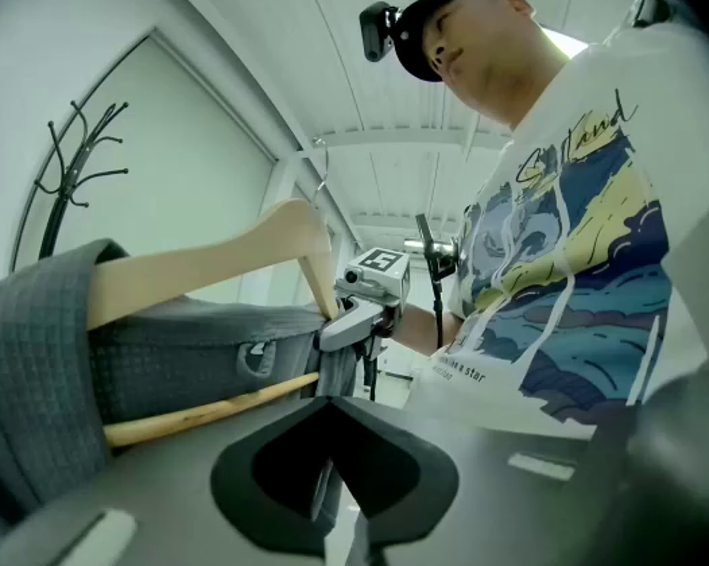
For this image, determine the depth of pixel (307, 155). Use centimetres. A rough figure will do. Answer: about 178 cm
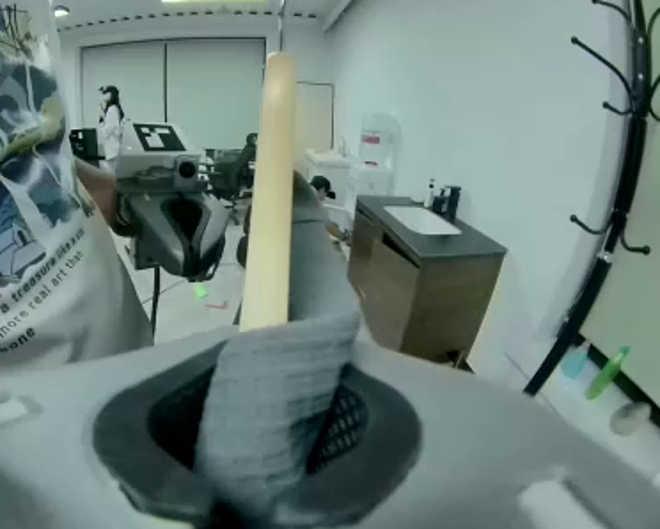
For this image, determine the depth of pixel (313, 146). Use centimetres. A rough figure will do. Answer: about 395 cm
